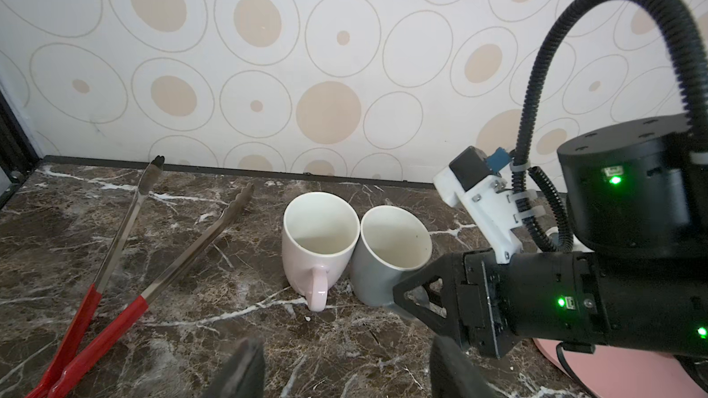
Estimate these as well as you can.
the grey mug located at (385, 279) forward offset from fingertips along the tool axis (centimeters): 17.6
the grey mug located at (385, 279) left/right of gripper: right
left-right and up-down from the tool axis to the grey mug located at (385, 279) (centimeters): right: 4.3, then down: 13.4
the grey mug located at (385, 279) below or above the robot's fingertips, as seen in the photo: above
